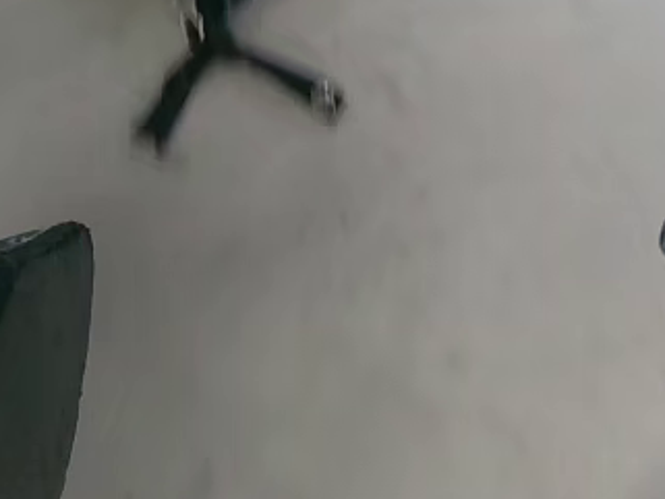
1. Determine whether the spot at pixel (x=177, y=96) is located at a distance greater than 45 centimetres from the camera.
nope
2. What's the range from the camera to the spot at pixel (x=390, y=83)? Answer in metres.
about 0.22 metres
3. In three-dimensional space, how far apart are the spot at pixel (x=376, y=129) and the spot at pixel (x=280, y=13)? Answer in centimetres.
about 5 centimetres
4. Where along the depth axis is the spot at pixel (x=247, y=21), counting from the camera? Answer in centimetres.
about 22 centimetres
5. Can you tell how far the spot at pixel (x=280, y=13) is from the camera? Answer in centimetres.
about 22 centimetres
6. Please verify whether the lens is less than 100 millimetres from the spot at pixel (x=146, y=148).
nope
